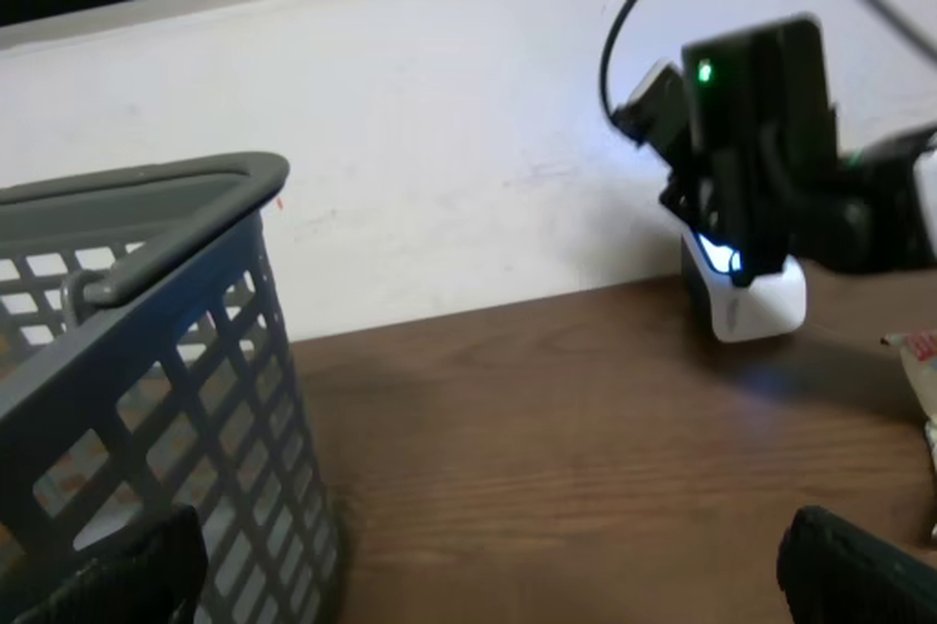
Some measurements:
fingertips to the dark grey plastic basket at (101, 395) along approach axis (inches)	3.2
the dark grey plastic basket at (101, 395) sideways distance from gripper (inches; use signs: + is right)	-4.6
